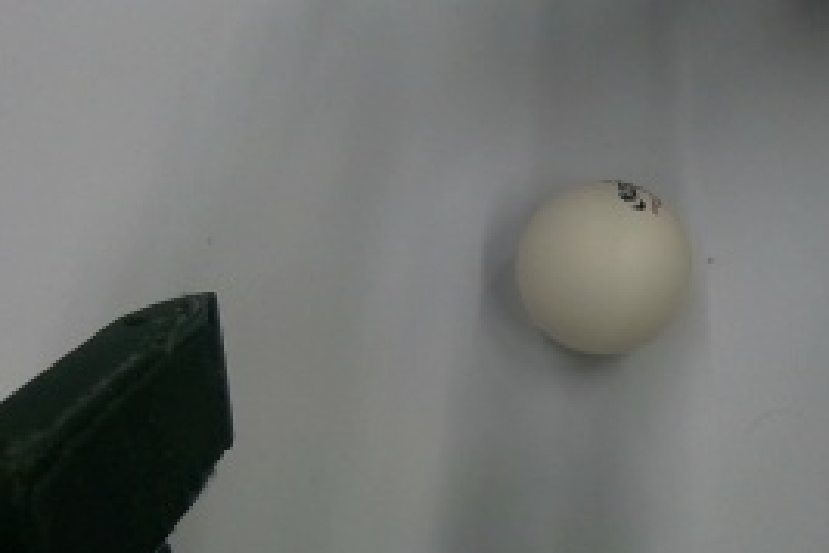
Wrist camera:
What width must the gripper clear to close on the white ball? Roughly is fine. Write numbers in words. four centimetres
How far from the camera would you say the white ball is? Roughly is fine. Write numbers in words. fourteen centimetres
